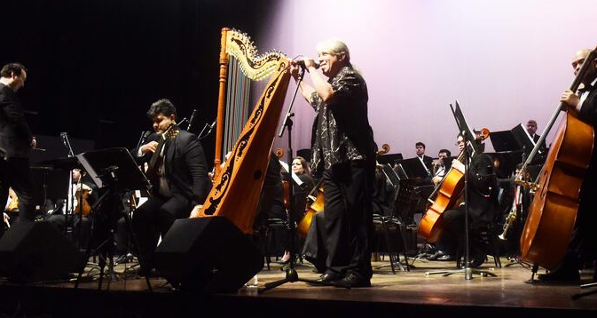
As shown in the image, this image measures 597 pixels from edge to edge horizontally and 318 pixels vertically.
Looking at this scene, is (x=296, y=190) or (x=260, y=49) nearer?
(x=296, y=190)

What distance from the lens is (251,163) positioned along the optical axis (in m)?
3.82

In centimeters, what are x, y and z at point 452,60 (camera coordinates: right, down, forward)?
(242, -154, 952)

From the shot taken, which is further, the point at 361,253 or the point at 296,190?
the point at 296,190

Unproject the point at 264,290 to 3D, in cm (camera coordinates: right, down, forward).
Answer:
(-20, 77, 358)

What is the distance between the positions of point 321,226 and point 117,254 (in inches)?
190

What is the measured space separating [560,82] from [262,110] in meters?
6.23

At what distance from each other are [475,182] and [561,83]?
368 centimetres

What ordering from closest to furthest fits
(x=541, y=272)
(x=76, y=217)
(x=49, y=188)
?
(x=541, y=272), (x=49, y=188), (x=76, y=217)

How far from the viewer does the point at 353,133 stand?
3.84 meters

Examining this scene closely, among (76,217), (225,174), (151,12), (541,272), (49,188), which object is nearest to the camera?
(225,174)

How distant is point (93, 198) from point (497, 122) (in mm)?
5931

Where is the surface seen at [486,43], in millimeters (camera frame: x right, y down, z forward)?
(2869, -1767, 9263)

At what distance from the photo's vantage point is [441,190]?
20.3 ft

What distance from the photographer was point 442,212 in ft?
20.1

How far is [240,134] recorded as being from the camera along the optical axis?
3922 mm

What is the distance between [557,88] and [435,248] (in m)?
2.87

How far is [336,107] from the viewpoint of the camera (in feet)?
12.6

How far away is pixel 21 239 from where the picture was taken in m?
4.23

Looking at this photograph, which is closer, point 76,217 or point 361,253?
point 361,253

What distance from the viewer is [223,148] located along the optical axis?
417 cm

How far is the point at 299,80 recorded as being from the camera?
148 inches

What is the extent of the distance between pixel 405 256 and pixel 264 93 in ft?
8.82
